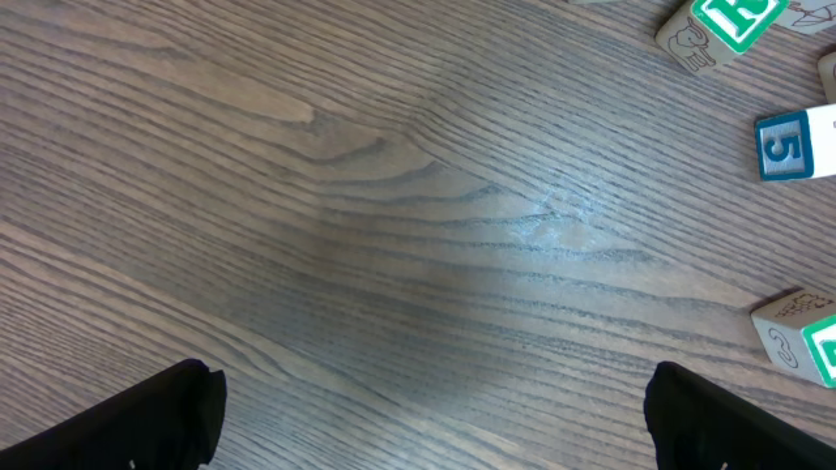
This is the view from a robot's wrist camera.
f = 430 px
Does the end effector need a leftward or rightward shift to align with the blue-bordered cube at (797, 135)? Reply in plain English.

To bring the tool in line with the blue-bordered cube at (797, 135), nudge it right.

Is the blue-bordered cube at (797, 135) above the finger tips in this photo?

Yes.

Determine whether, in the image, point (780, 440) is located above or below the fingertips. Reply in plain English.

In the image, point (780, 440) is below the fingertips.

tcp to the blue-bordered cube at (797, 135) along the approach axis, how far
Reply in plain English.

The forward distance from the fingertips along the approach axis to the blue-bordered cube at (797, 135) is 11.4 centimeters.

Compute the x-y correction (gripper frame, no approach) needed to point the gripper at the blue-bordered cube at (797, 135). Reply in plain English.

Aligning the claw with the blue-bordered cube at (797, 135) in the end effector's frame takes 16.6 centimeters to the right and 3.1 centimeters up.

